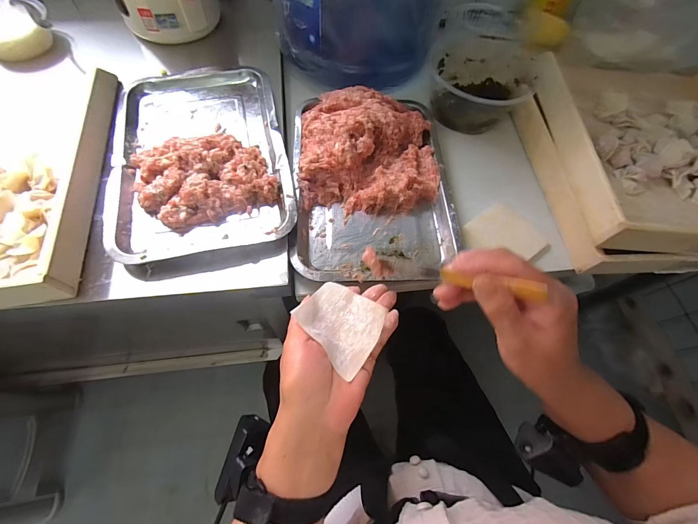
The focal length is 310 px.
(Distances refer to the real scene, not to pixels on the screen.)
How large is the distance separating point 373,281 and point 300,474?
0.193 metres

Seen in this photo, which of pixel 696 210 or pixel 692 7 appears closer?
pixel 696 210

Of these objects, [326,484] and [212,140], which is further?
[212,140]

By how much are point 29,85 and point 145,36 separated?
193 millimetres

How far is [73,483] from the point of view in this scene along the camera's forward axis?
0.847 m

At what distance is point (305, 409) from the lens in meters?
0.243

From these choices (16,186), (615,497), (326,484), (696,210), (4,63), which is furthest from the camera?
(4,63)

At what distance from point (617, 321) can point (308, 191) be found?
1.128m

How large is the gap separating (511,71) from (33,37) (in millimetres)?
727

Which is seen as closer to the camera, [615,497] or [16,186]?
[615,497]

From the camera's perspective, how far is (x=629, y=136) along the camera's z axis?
0.420 m

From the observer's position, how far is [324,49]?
457 millimetres

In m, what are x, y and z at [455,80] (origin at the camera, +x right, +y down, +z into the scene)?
(0.181, -0.307, 0.532)

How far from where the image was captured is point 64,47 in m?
0.505

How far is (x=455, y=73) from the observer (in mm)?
526

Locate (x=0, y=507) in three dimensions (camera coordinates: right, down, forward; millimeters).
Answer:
(-805, 566, 723)

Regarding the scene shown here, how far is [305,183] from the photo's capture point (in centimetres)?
40.8

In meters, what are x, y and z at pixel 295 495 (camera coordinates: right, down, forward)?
(-0.041, 0.180, 0.241)

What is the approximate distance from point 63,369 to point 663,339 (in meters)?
1.672

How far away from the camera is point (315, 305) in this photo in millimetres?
312

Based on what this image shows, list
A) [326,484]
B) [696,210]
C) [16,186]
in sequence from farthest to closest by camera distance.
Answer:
[696,210]
[16,186]
[326,484]

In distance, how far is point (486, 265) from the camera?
0.743ft

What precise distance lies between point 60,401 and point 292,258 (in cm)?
95.5
